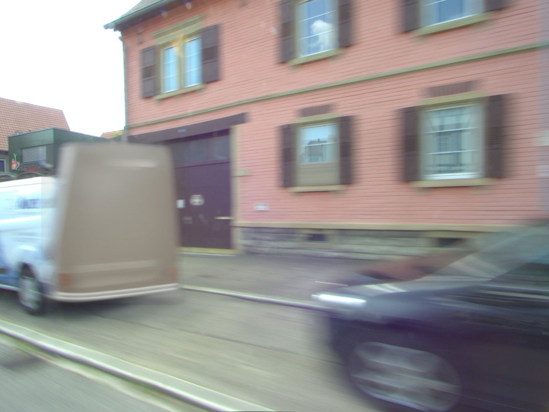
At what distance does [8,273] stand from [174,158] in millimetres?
8659

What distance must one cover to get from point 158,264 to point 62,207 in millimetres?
1819

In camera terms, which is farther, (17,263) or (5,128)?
(5,128)

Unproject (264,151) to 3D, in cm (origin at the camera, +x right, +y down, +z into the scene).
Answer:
(-28, -142, 911)

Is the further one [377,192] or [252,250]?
[252,250]

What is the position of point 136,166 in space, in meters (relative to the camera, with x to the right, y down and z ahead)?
(-4.74, -1.31, 11.28)

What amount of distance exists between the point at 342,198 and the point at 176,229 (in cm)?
554

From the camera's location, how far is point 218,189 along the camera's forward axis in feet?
33.0

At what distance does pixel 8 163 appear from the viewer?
31501 mm

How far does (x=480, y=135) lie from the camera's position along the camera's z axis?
697cm

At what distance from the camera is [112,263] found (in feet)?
15.9

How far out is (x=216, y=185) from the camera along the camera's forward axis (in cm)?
1008

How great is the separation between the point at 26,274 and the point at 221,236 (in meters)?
5.69

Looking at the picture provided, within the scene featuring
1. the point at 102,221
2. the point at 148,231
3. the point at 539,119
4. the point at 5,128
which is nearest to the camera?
the point at 102,221

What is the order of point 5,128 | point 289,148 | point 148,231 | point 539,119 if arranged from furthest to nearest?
point 5,128 → point 289,148 → point 539,119 → point 148,231

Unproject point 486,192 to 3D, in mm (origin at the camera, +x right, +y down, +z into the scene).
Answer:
(4174, -252, 6959)

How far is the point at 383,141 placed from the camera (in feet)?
25.5

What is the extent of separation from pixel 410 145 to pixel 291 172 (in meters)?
2.81

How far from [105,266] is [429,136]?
684 cm

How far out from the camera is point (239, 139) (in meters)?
9.46

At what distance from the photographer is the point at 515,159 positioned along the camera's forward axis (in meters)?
6.76

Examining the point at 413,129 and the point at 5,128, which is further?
the point at 5,128

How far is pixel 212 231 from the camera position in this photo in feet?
33.4
